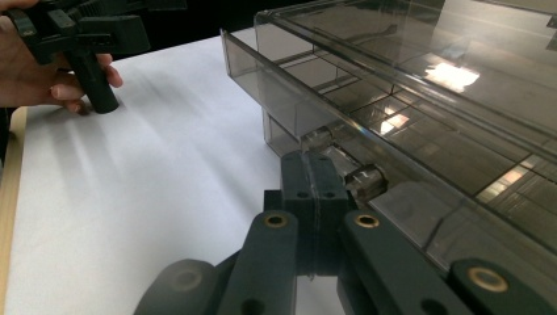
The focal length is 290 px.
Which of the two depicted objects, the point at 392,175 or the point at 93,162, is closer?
the point at 392,175

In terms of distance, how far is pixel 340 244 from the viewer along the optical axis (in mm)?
74

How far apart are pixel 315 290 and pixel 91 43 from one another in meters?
0.22

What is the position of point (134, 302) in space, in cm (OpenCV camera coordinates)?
(-7.8, 7.9, 15.4)

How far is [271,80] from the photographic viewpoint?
0.494ft

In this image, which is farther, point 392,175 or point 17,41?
point 17,41

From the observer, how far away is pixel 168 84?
334mm

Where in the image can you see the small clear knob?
(364, 180)

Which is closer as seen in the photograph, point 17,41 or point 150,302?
point 150,302

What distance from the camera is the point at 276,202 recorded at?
0.287ft

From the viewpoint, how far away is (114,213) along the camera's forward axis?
7.84 inches

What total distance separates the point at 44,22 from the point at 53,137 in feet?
0.35

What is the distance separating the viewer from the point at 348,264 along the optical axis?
6.9 centimetres

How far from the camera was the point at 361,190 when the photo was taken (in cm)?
9.0

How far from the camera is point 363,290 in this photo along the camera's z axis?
0.06 m

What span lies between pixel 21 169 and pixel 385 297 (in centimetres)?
30.5

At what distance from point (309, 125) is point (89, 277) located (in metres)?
0.15

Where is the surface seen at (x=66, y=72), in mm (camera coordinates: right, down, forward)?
(-217, -86, 290)
